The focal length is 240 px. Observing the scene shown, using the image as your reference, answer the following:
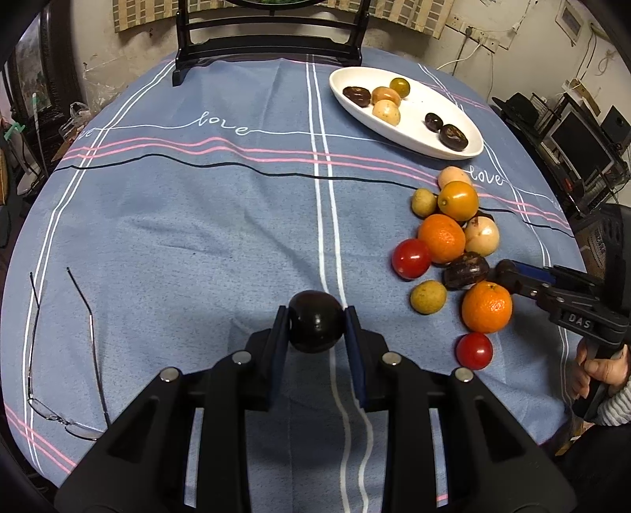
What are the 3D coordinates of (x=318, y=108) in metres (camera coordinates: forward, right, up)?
(0.288, 0.004, 0.191)

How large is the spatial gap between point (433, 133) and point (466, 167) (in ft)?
0.23

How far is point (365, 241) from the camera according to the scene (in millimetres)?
202

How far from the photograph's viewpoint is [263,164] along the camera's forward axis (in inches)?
8.81

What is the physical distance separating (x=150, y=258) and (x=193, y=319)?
2.42 inches

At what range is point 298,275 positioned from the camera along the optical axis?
0.17 m

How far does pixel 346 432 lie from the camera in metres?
0.12

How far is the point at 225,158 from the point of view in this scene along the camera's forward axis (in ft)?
0.71

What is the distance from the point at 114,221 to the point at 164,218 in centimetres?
6.0

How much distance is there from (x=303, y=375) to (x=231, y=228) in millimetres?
118

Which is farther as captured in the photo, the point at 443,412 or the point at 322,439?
the point at 322,439

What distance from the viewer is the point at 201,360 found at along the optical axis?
0.13 metres

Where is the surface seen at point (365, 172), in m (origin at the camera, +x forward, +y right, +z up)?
(0.239, 0.052, 0.081)

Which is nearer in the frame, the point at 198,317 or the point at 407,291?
the point at 198,317

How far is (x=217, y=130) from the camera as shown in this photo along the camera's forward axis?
0.23 m

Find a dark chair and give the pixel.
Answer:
(268, 35)

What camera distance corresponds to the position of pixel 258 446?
4.35 inches

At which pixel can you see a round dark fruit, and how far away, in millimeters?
(315, 329), 108 millimeters

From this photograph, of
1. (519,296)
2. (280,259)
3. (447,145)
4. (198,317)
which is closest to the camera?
(198,317)
